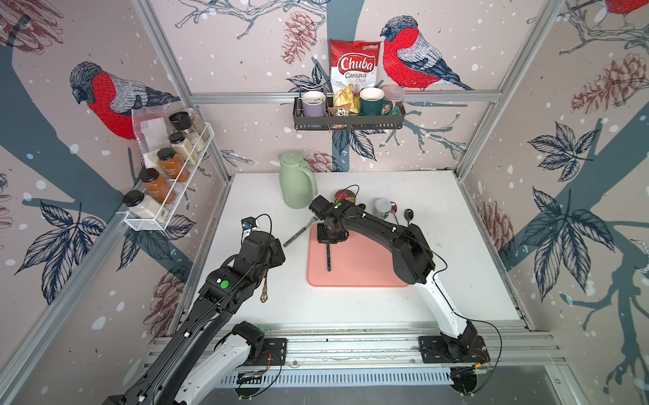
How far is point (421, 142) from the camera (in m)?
1.19
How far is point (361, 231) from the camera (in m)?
0.68
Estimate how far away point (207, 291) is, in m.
0.47
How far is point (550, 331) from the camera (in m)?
0.78
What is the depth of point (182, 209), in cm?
94.7
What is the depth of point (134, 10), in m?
0.71
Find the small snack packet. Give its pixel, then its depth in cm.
(344, 110), 85.9 cm
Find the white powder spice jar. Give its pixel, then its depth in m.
(139, 205), 0.605 m
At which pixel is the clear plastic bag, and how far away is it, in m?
(153, 127), 0.715 m
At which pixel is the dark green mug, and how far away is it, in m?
(373, 101), 0.809 m
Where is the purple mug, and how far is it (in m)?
(313, 102), 0.805 m
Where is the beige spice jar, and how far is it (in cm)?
(182, 146), 77.1 cm
